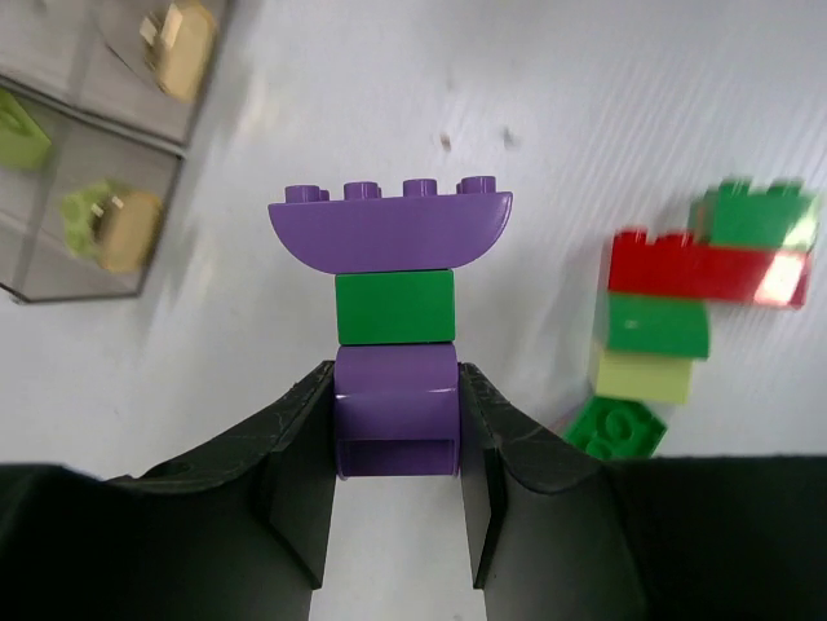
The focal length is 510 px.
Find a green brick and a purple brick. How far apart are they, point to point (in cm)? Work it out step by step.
Green brick: pixel (394, 307), depth ≈ 13.6 cm
Purple brick: pixel (397, 397), depth ≈ 12.7 cm
Gap across the image ≈ 2.3 cm
Depth gap = 13.6 - 12.7 = 0.9 cm
Total distance = √(gap across the image² + depth gap²) = √(2.3² + 0.9²) = 2.5 cm
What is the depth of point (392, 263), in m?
0.13
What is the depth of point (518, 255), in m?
0.22
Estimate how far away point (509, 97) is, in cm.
21.5
